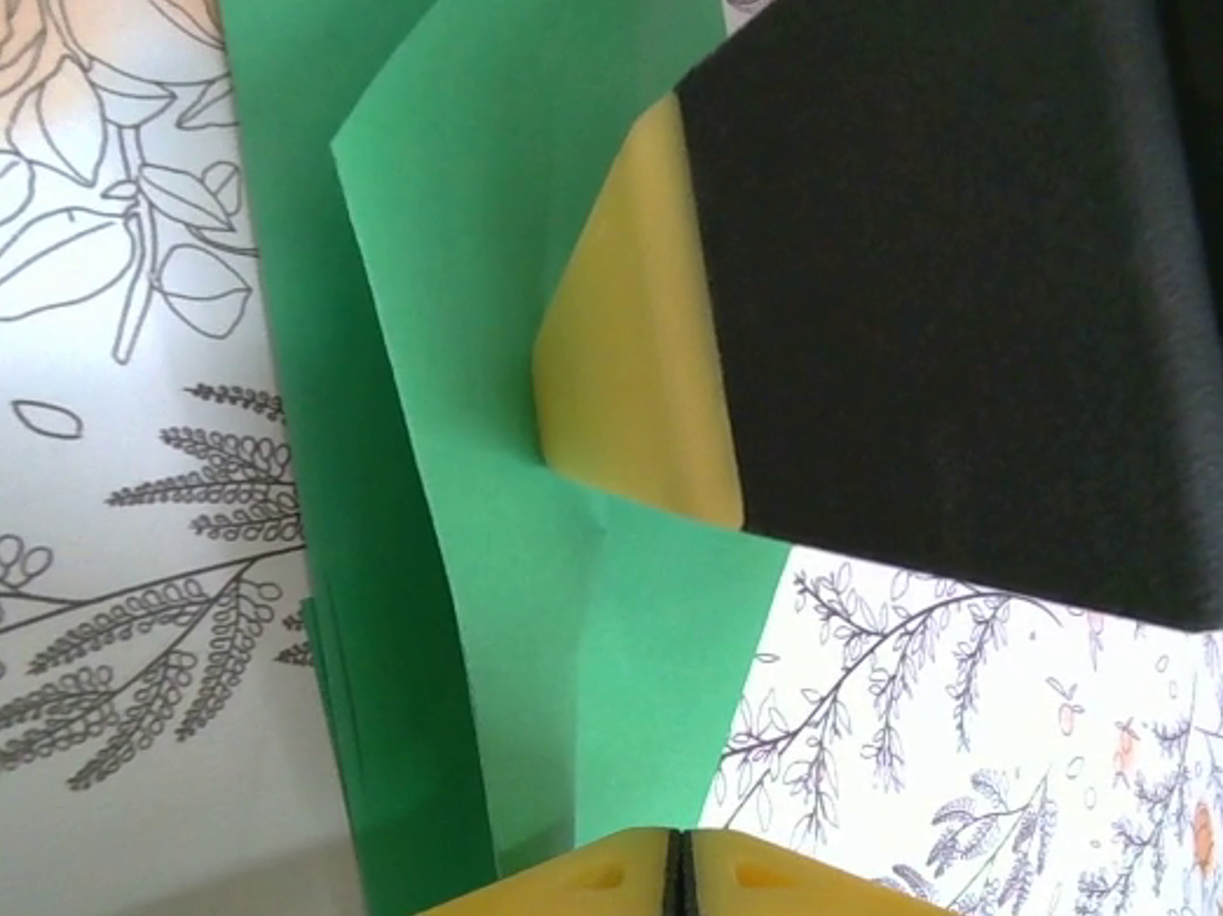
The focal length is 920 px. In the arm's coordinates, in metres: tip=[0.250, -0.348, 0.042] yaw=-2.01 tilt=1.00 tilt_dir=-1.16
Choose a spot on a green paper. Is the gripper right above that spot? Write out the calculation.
Green paper: at (612, 614)
Spot straight below the gripper: (564, 854)
Offset right in the image ≈ 0.010 m
Offset up in the image ≈ 0.029 m
Image right, in the arm's axes = (cos(yaw), sin(yaw)) = (cos(-2.01), sin(-2.01)) = (-0.425, -0.905)
Image up, in the arm's axes = (-sin(yaw), cos(yaw)) = (0.905, -0.425)
Move = offset right · image right + offset up · image up = 0.010 · (-0.425, -0.905) + 0.029 · (0.905, -0.425) = (0.022, -0.021) m
New position = tip + move = (0.250, -0.348) + (0.022, -0.021) = (0.272, -0.369) m
Length of the move = √(0.022² + (-0.021)²) = 0.030 m
Lined up (within 0.02 m)? 0.030 ≥ 0.02, so no
